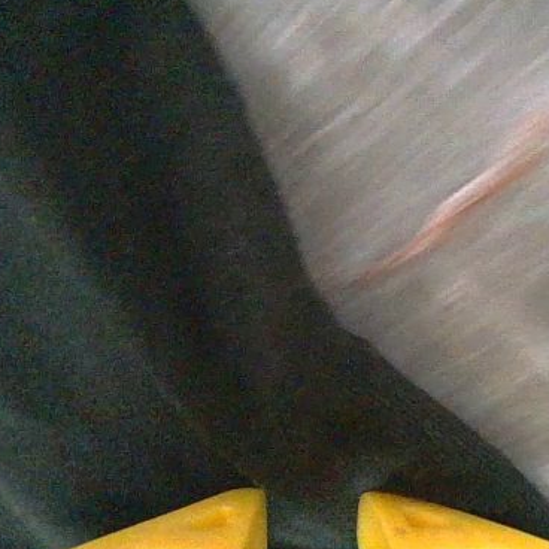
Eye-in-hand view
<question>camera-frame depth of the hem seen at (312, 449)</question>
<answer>approx. 82 millimeters</answer>
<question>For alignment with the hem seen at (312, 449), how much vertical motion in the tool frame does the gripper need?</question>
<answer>up by 17 millimeters</answer>
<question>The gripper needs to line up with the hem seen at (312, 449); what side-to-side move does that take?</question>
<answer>left by 1 millimeter</answer>
